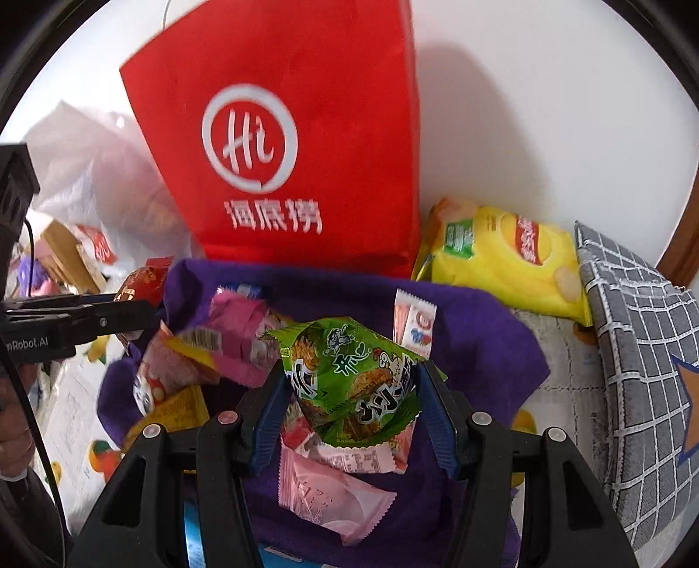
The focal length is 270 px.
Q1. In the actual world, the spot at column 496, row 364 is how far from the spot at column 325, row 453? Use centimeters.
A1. It's about 12.9 centimeters.

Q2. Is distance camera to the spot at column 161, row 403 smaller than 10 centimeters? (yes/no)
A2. No

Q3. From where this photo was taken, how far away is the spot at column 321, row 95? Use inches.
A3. Maybe 4.7 inches.

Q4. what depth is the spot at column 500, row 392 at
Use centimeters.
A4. 15.4 centimeters.

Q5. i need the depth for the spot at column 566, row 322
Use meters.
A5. The depth is 0.204 meters.

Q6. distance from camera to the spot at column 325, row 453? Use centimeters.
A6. It's roughly 14.8 centimeters from the lens.

